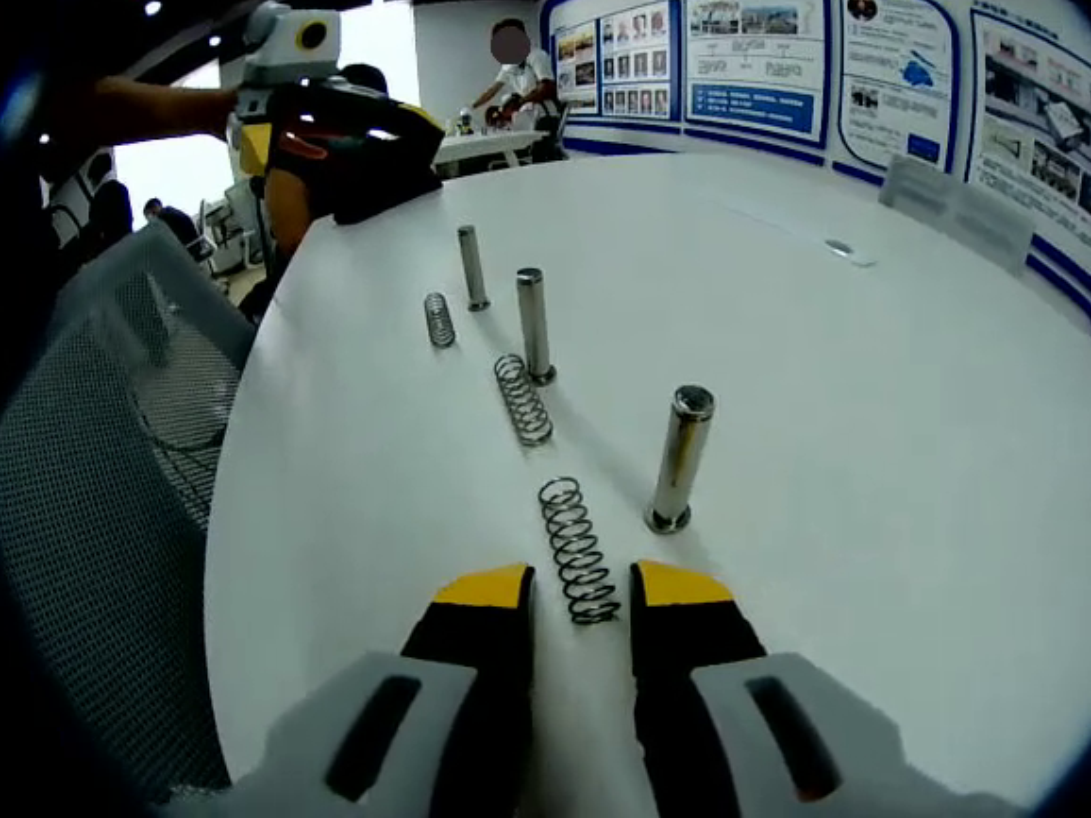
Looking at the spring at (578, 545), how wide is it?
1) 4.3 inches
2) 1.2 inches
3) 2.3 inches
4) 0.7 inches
4)

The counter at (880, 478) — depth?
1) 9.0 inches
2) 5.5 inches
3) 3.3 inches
2)

